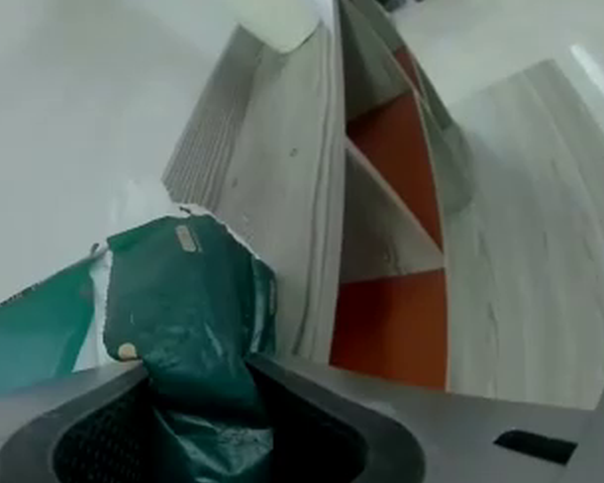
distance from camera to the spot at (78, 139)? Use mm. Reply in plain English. It's roughly 169 millimetres from the lens.
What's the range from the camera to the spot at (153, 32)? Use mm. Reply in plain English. Its depth is about 244 millimetres.
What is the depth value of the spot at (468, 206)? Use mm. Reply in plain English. Its depth is about 696 millimetres.
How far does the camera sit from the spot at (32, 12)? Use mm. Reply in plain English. Maybe 140 millimetres.
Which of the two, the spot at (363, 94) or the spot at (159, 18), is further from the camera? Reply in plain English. The spot at (363, 94).
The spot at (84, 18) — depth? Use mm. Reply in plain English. Roughly 181 millimetres.
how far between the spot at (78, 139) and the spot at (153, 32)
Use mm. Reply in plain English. Somewhere around 168 millimetres.
